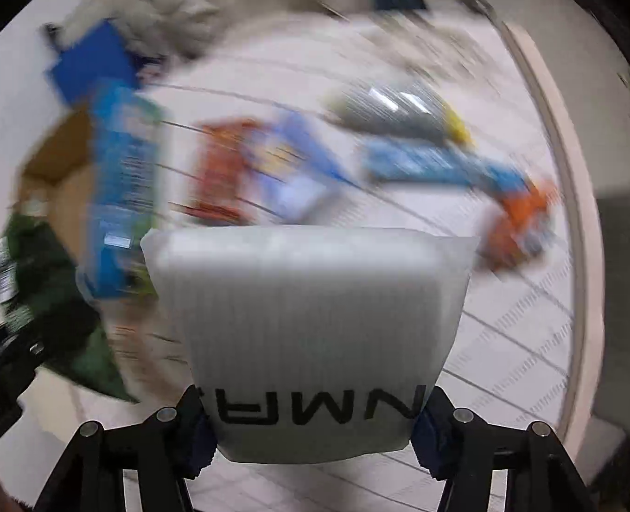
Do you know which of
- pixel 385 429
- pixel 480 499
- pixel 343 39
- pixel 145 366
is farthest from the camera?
pixel 145 366

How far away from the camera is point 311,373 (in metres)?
0.073

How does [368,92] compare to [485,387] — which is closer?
[485,387]

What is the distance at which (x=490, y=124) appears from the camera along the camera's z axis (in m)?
0.232

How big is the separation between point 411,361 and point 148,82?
0.516m

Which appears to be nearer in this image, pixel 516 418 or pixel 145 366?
pixel 516 418

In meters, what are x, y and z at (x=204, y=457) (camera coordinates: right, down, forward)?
(-0.035, 0.061, 0.067)

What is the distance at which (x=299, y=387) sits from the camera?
74mm

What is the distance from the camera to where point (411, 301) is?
0.073 metres

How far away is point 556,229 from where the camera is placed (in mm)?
210

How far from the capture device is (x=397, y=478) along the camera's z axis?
0.231 m

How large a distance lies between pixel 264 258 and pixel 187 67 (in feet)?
1.402

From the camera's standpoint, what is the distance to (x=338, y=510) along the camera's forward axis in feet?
0.794

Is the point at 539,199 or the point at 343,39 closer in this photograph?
the point at 539,199

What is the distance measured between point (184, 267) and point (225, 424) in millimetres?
51

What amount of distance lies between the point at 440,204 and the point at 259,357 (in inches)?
8.94

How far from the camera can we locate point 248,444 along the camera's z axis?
79mm

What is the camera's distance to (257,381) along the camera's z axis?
0.073 metres

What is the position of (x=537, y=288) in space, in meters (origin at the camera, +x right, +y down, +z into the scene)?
(0.215, 0.025, 0.213)

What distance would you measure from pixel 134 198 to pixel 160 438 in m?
0.312

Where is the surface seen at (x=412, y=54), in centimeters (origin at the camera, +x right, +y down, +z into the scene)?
(11.0, -23.4, 25.4)

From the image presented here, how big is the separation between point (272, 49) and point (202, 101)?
0.113m

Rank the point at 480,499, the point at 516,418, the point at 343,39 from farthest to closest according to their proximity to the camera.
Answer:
the point at 343,39, the point at 516,418, the point at 480,499
